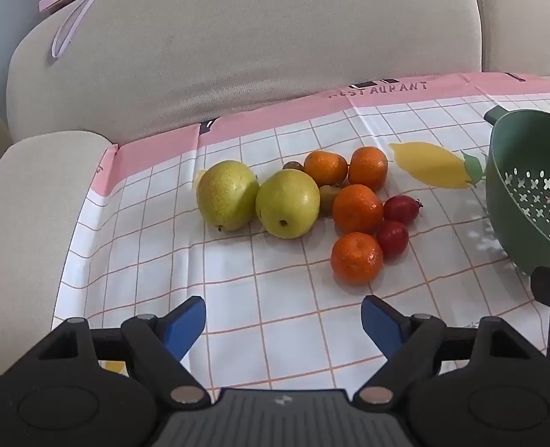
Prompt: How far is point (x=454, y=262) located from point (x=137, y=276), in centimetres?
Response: Around 32.9 cm

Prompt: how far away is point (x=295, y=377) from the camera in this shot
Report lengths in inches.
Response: Around 9.3 in

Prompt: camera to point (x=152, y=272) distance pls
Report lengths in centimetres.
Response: Around 33.3 cm

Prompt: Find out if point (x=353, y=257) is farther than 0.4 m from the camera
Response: Nope

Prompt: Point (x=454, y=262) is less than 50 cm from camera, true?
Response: Yep

